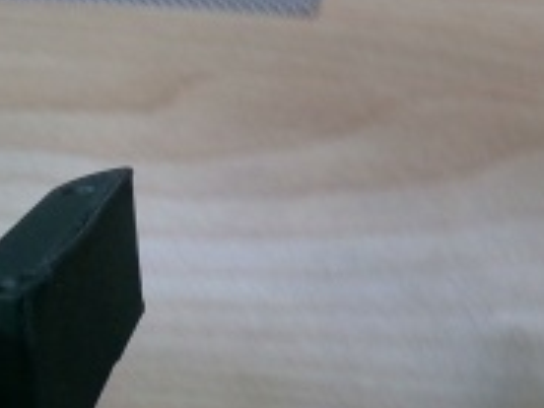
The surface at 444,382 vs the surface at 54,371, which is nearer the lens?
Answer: surface at 54,371
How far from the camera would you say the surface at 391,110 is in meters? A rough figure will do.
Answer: 0.16
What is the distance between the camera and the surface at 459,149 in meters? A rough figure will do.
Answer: 0.15
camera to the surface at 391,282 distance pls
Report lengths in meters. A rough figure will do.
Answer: 0.14
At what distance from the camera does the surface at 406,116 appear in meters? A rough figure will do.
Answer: 0.16
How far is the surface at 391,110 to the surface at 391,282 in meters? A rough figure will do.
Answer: 0.04
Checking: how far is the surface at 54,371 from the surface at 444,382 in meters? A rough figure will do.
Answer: 0.08
